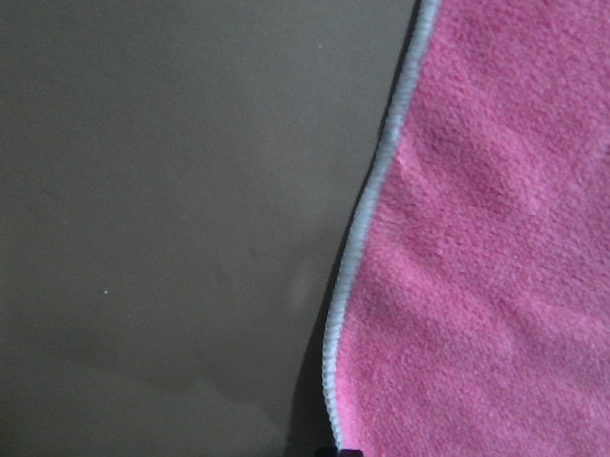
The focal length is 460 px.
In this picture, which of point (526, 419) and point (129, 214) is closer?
point (129, 214)

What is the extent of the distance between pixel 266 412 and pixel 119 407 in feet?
0.172

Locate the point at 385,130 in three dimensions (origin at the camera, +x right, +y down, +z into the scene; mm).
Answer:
(28, -33, 156)

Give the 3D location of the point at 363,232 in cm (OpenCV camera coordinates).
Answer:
(2.0, 0.2, 16.0)

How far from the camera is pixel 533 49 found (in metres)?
0.153

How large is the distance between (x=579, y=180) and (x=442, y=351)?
0.255 feet

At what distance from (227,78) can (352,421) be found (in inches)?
5.13

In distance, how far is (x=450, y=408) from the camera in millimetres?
173

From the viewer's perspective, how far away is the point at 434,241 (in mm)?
161

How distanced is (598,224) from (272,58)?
0.424 ft

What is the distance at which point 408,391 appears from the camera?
170 millimetres

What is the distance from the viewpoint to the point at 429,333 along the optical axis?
0.166 meters

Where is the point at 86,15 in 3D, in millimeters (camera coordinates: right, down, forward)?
(-69, -67, 144)

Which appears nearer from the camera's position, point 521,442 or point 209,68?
point 209,68

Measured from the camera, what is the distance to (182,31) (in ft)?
0.483

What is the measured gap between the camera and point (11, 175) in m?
0.149

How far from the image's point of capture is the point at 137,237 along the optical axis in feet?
0.511

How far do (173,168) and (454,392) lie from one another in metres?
0.130

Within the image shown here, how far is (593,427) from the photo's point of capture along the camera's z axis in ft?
0.584

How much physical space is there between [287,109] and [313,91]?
0.036 ft
